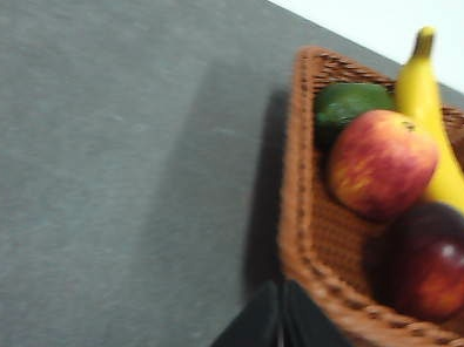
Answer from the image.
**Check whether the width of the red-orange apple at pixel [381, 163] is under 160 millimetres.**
Yes.

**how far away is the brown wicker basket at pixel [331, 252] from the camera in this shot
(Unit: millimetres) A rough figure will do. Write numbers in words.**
Three hundred twenty-seven millimetres.

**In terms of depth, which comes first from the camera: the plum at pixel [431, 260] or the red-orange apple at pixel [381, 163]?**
The plum.

